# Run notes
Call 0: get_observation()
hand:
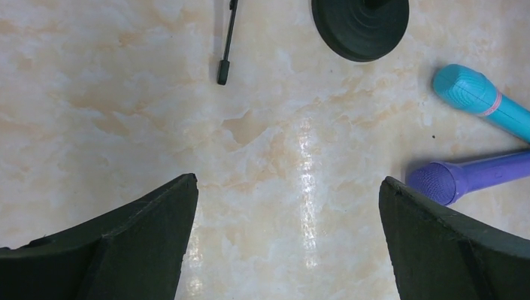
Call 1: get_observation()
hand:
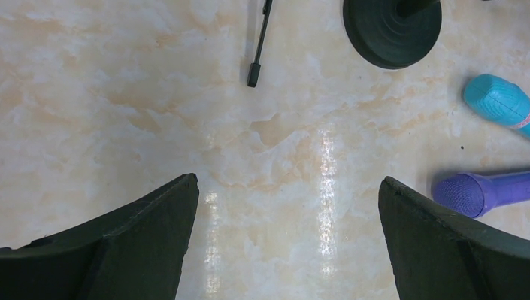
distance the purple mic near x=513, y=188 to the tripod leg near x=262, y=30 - 31 cm
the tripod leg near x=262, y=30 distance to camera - 29 cm
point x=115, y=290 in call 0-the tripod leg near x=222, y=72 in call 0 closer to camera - Point x=115, y=290 in call 0
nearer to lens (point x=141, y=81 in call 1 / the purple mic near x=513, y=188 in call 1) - Point x=141, y=81 in call 1
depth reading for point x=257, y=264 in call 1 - 32 cm
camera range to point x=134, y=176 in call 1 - 29 cm
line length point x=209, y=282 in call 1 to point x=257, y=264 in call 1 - 5 cm
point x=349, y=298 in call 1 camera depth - 34 cm
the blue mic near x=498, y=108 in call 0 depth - 35 cm
